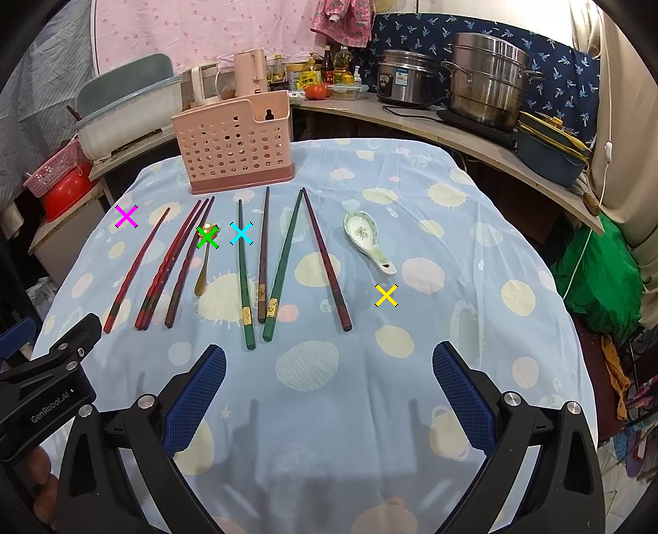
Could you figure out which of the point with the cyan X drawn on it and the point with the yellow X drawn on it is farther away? the point with the cyan X drawn on it
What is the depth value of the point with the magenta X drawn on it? about 351 mm
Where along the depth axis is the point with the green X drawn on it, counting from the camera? about 290 mm
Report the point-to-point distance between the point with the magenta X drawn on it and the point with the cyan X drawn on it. about 282 mm
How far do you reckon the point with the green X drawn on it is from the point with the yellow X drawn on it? about 224 mm
